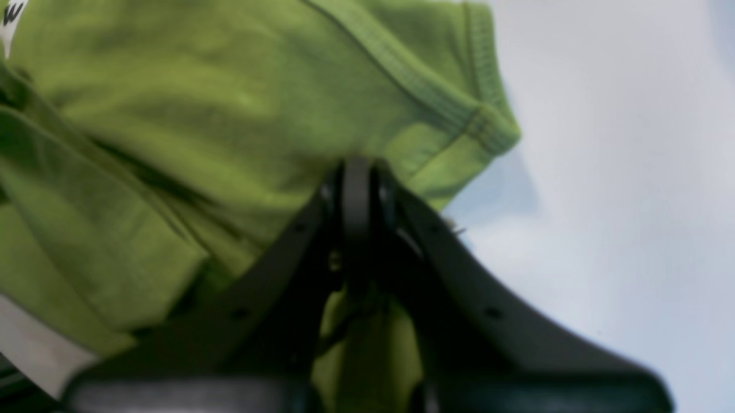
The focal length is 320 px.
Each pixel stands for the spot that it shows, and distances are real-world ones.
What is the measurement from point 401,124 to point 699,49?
0.108 meters

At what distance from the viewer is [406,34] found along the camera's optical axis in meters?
0.111

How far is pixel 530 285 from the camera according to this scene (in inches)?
4.59

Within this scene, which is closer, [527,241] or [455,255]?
[455,255]

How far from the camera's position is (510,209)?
11.7 cm

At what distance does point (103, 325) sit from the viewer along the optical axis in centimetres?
12.2

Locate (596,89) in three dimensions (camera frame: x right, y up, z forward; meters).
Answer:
(0.082, 0.043, 0.113)

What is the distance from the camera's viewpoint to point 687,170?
110mm

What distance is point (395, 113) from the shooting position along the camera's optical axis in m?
0.112

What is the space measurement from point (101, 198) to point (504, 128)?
152 millimetres

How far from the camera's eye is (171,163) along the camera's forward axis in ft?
0.380

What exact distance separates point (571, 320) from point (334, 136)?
110mm

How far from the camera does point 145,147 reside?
4.60 inches

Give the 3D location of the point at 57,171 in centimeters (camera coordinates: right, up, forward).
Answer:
(-12.1, 1.4, 12.0)

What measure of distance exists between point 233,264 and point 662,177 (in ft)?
0.521

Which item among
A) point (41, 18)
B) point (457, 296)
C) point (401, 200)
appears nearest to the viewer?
point (457, 296)

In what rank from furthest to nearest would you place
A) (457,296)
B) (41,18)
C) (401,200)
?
(41,18), (401,200), (457,296)

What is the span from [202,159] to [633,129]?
15.6 cm

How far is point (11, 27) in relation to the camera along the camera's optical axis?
14.0 centimetres

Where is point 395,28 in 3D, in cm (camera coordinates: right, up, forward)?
(1.0, 6.3, 11.1)

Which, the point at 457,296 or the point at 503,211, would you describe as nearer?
the point at 457,296
